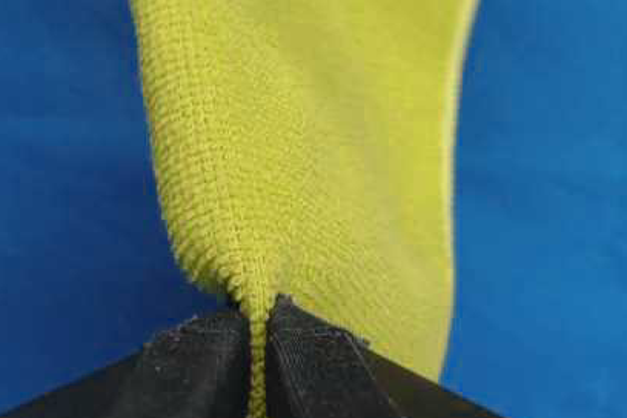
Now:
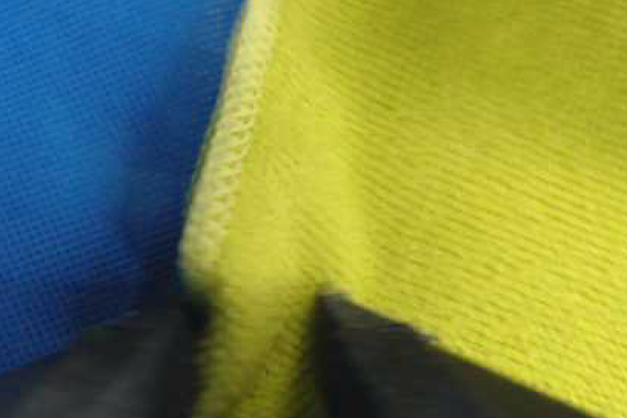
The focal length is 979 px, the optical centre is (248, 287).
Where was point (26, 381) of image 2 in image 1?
on the gripper
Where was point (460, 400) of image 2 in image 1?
on the gripper
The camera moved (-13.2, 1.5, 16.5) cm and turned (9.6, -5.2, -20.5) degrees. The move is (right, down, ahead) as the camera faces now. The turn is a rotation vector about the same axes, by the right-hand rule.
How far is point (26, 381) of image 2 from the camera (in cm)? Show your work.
Match in image 1: it moves with the camera, so can't triangulate
Depth by eye ≈ 10.0 cm
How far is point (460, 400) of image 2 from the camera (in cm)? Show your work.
Match in image 1: it moves with the camera, so can't triangulate
Depth by eye ≈ 9.4 cm
